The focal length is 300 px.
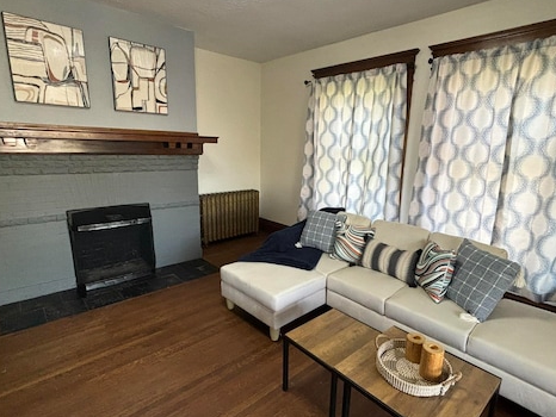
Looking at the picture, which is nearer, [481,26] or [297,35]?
[481,26]

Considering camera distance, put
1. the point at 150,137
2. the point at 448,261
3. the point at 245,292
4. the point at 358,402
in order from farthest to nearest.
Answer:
the point at 150,137
the point at 245,292
the point at 448,261
the point at 358,402

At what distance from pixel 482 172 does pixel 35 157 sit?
3.99m

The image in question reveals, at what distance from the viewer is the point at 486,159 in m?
2.52

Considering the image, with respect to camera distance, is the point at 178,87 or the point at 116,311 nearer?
the point at 116,311

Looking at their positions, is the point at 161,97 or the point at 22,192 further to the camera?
the point at 161,97

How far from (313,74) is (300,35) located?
1.91 ft

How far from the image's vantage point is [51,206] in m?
2.91

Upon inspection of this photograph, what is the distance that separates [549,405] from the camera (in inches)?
55.1

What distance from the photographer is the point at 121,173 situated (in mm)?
3242

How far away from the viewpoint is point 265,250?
2.85 metres

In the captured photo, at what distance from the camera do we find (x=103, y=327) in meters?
2.51

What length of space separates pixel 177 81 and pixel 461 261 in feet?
11.1

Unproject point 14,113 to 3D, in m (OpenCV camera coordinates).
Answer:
(-2.21, -0.80, 2.65)

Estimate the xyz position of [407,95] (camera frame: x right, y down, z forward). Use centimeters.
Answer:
(138, -119, 306)

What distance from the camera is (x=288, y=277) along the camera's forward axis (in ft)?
7.92

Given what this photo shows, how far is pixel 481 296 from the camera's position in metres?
1.82

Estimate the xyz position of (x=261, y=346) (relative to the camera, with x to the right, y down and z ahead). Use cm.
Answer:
(-11, 104, 223)

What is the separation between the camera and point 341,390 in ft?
6.07

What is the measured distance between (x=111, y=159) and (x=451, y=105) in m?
3.40

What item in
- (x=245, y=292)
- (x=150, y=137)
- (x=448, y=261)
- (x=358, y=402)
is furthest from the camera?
(x=150, y=137)

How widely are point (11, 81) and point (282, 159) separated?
10.1ft

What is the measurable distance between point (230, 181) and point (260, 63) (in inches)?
75.4
